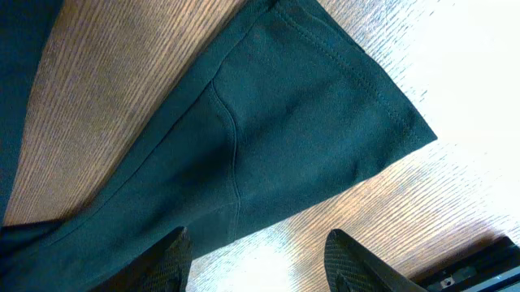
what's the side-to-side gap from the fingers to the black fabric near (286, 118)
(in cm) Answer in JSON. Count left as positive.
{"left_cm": -1.7}
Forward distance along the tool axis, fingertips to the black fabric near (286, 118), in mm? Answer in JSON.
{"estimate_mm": 83}
